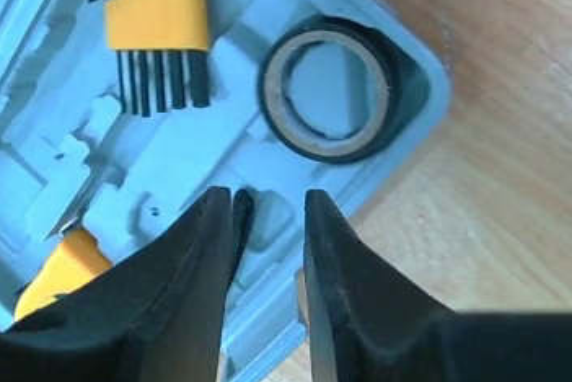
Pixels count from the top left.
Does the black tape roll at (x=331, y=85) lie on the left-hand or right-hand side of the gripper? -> right
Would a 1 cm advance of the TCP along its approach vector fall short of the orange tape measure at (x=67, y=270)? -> yes
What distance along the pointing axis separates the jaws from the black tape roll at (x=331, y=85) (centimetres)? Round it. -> 5
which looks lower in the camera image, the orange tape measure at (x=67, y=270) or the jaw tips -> the orange tape measure at (x=67, y=270)
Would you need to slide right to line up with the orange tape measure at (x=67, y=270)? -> no
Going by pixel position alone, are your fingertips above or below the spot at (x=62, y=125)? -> below
